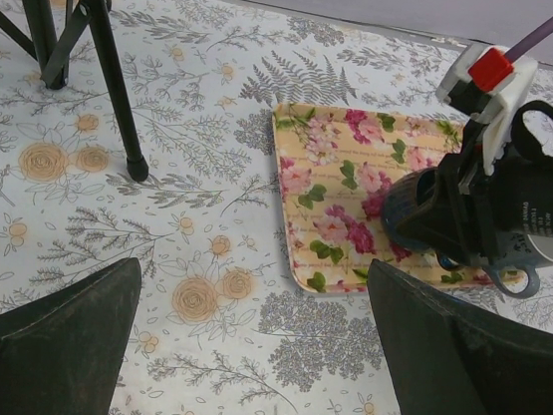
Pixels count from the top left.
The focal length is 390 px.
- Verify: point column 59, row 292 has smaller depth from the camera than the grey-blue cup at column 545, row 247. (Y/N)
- Y
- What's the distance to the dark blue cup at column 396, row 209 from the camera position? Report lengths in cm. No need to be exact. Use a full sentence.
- In this image, the depth of the dark blue cup at column 396, row 209 is roughly 40 cm.
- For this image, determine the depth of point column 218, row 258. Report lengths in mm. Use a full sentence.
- Point column 218, row 258 appears at a camera distance of 359 mm.
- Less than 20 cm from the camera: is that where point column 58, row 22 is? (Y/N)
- N
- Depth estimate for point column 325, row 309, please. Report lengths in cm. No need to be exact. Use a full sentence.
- From where the picture was taken, point column 325, row 309 is about 38 cm away.
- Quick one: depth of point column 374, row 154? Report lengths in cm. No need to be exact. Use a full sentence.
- In this image, the depth of point column 374, row 154 is roughly 47 cm.
